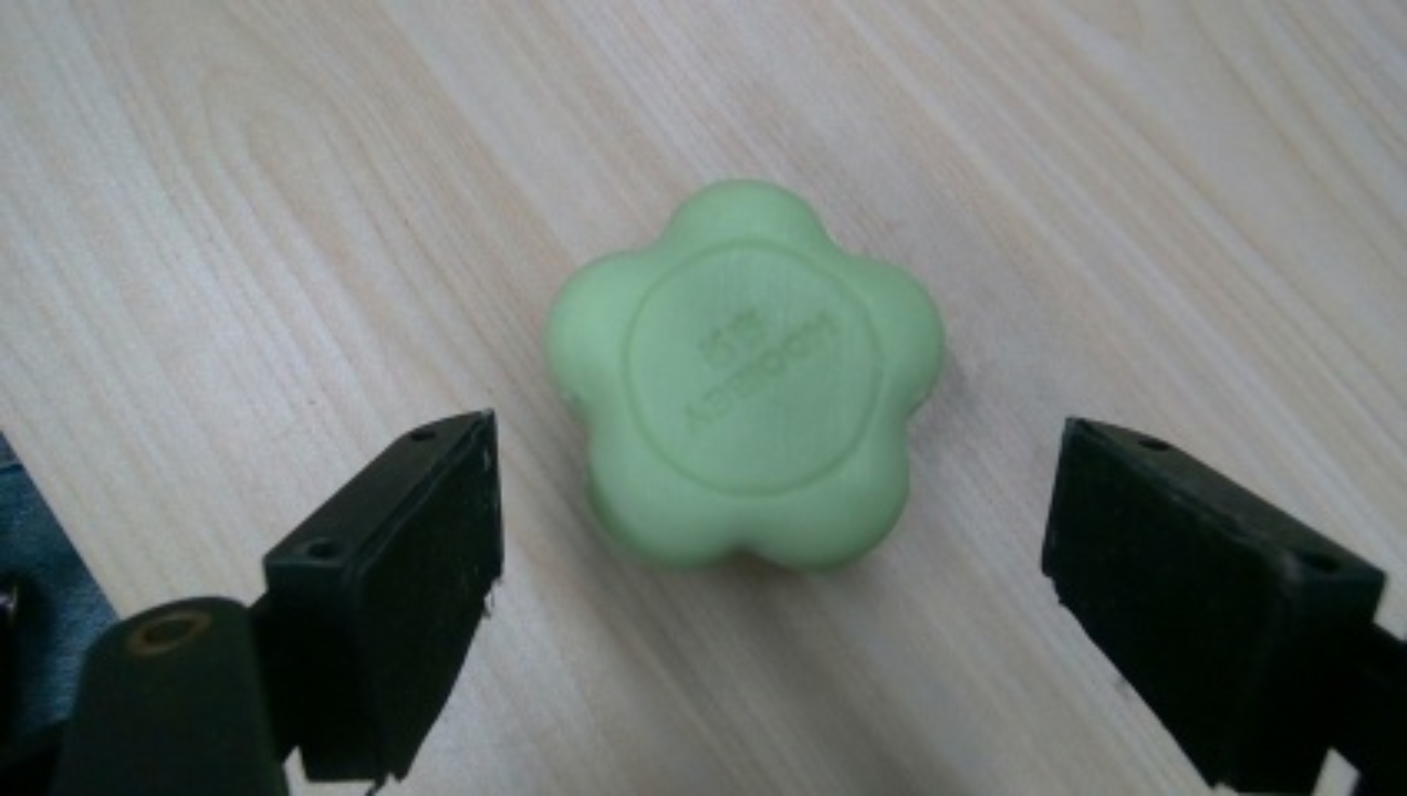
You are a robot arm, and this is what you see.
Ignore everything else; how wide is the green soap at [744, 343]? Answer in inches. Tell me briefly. The span of the green soap at [744, 343] from edge to edge is 2.4 in.
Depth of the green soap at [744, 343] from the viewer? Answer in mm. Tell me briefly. The z-distance from the camera to the green soap at [744, 343] is 108 mm.
